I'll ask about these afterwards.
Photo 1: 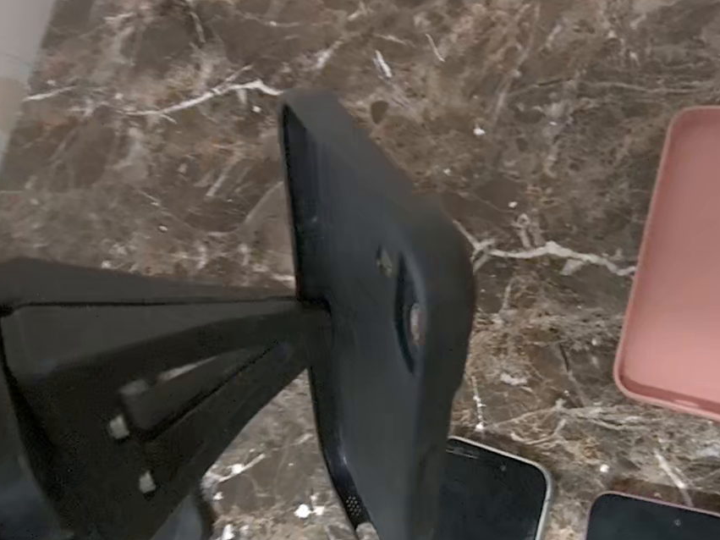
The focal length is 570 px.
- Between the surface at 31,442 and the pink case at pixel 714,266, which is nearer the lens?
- The surface at 31,442
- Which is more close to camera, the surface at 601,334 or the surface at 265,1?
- The surface at 601,334
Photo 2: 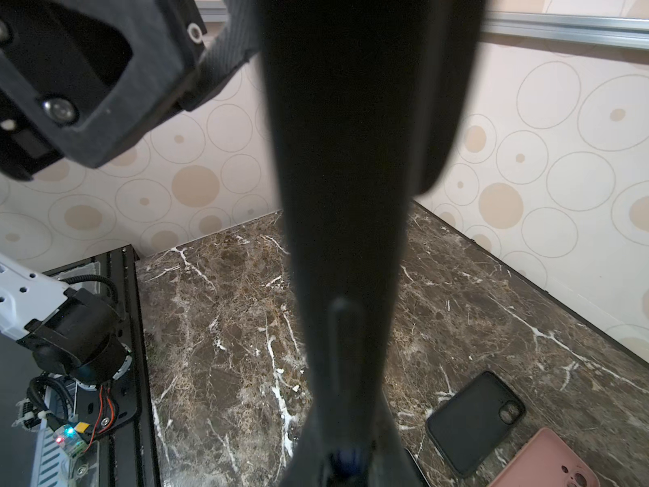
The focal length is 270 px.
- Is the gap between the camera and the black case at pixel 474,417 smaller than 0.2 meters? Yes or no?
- No
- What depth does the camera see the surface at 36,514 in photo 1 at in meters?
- ~0.117 meters
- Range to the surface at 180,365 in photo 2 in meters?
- ~0.476 meters
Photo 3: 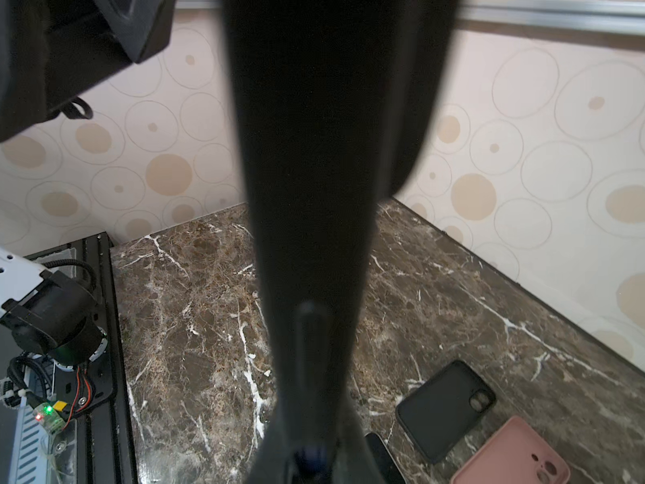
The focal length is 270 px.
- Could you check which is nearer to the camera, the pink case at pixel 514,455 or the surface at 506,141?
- The pink case at pixel 514,455
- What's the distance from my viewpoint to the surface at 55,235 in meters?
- ~0.595 meters
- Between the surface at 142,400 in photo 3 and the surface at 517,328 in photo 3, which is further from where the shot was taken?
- The surface at 517,328 in photo 3
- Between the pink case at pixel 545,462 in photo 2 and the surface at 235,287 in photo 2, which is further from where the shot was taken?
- The surface at 235,287 in photo 2
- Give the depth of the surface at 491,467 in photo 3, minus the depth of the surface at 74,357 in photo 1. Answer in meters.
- 0.221 meters
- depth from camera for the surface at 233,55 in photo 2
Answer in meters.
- ~0.090 meters
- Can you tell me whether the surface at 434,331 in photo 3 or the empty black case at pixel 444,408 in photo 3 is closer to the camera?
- The empty black case at pixel 444,408 in photo 3
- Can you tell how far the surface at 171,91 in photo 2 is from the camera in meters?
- ~0.073 meters
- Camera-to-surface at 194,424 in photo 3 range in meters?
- ~0.376 meters
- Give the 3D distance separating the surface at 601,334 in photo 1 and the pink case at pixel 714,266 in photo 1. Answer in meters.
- ~0.065 meters
